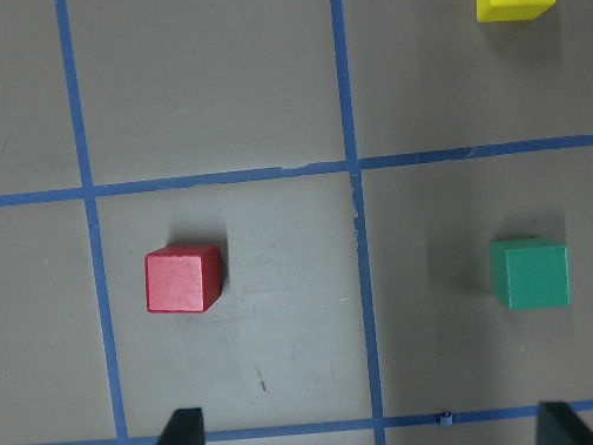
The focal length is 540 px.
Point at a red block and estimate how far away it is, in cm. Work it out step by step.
Position in the image: (183, 272)
Endpoints: (146, 278), (221, 278)
Apparent span = 221 - 146 = 75 px
Real span ≈ 6.6 cm
Distance = focal length * real span / apparent span = 540 * 6.6 / 75 = 47.5 cm
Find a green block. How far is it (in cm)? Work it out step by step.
Position in the image: (530, 267)
Endpoints: (492, 275), (567, 271)
Apparent span = sqrt((567 - 492)^2 + (275 - 271)^2) = 75 px
Real span ≈ 5.9 cm
Distance = focal length * real span / apparent span = 540 * 5.9 / 75 = 42.5 cm
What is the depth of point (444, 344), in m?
0.49
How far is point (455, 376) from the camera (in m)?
0.49
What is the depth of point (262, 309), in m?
0.49
